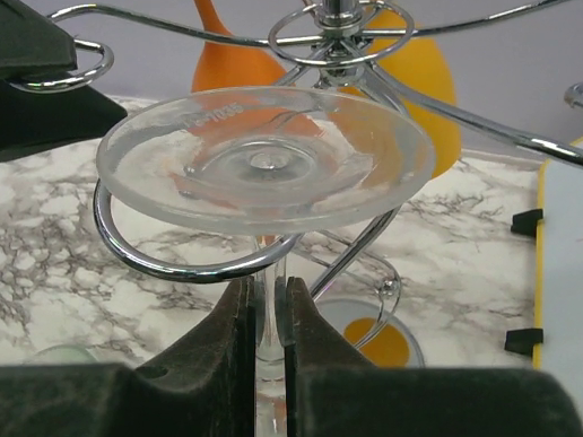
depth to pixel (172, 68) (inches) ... 28.1
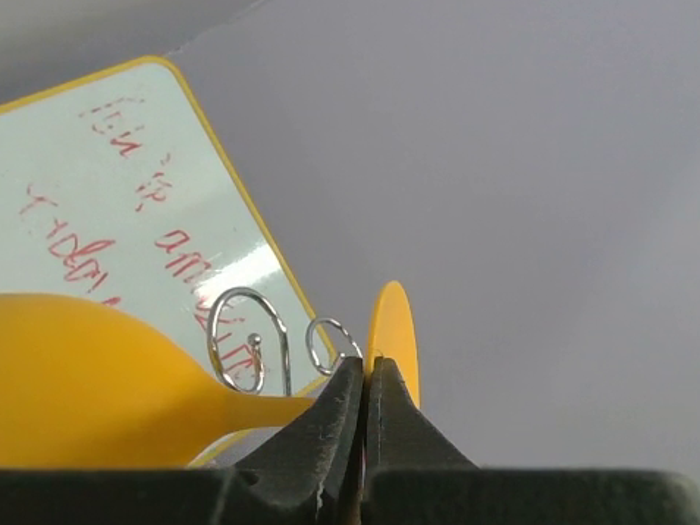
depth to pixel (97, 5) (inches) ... 19.7
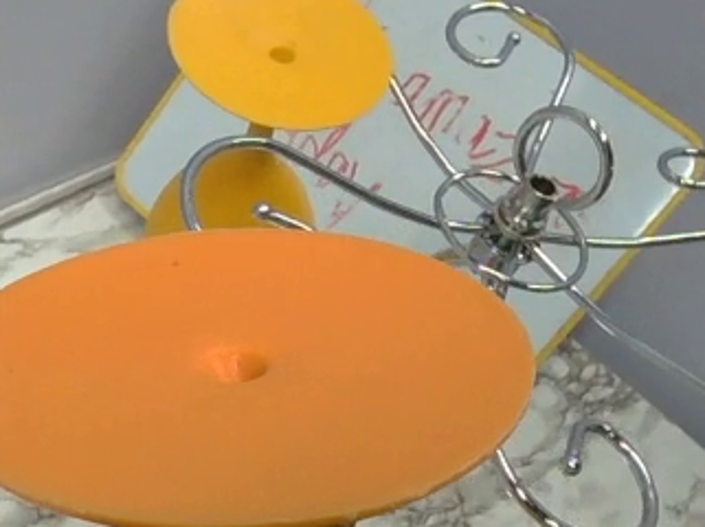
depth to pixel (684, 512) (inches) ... 27.3
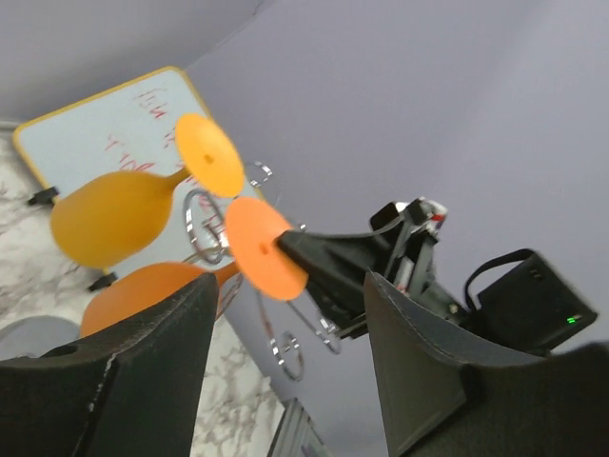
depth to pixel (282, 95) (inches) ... 29.1
